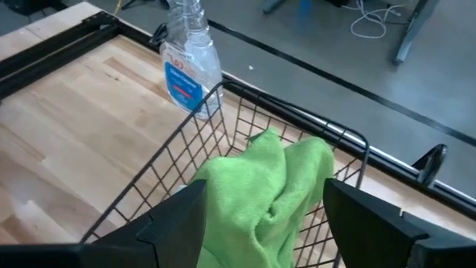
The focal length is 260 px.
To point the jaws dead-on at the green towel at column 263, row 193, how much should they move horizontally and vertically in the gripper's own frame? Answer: It's 1.0 centimeters to the right and 8.8 centimeters down in the gripper's frame.
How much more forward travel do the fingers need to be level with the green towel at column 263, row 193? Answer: 14.4 centimeters ahead.
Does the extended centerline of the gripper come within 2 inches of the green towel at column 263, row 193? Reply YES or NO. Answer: NO
